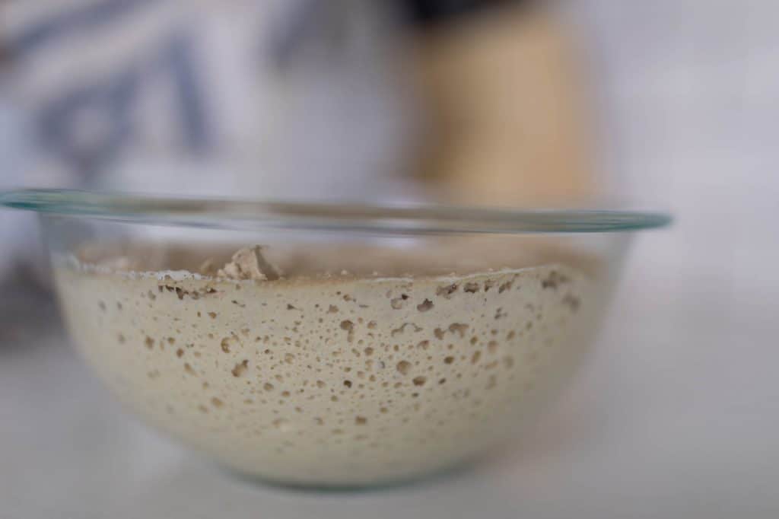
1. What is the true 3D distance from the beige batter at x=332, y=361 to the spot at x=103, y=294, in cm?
9 cm
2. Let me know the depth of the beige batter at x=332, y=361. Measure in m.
0.36 m
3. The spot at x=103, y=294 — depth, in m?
0.38 m
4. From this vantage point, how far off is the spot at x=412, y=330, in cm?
36 cm
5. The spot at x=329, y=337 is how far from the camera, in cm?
36 cm
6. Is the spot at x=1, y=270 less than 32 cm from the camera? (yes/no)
No
